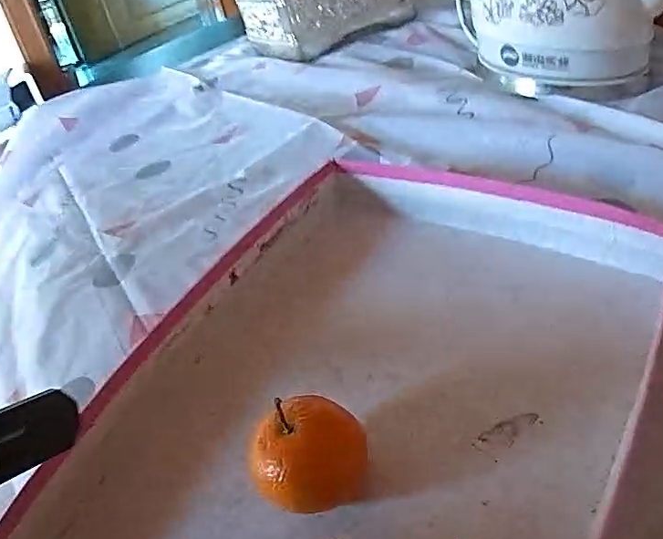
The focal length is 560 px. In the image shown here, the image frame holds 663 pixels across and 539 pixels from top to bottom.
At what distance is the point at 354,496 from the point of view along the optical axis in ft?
0.59

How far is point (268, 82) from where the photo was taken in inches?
21.11

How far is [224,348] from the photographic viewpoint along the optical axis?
251 millimetres

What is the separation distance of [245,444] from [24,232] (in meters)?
0.34

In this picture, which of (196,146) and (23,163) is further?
(23,163)

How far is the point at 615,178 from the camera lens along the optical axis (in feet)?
0.96

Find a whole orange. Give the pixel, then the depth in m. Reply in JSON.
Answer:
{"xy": [310, 452], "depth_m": 0.161}

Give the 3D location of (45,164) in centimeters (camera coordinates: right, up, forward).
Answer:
(-30.5, 12.9, 54.6)

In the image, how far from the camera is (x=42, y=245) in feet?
1.30

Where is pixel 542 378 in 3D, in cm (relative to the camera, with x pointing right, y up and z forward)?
(8.0, -3.9, 20.1)

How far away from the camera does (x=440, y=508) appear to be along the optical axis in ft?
0.55

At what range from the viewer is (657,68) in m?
0.41

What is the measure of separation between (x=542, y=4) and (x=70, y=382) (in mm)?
389

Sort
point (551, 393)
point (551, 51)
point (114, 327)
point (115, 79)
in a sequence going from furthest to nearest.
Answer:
1. point (115, 79)
2. point (551, 51)
3. point (114, 327)
4. point (551, 393)

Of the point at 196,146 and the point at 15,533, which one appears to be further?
the point at 196,146

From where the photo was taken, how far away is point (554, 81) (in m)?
0.40

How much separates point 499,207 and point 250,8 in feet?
1.51

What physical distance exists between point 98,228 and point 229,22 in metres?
0.60

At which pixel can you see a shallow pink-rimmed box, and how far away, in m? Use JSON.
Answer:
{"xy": [486, 194], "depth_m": 0.266}
